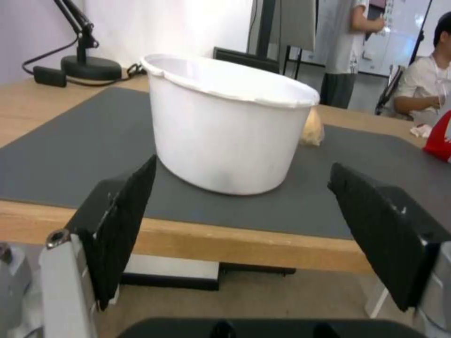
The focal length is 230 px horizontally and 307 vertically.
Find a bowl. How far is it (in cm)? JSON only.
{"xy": [225, 141], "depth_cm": 22.6}
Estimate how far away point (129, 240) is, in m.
0.10
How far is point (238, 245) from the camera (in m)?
0.21
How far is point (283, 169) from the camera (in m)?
0.28
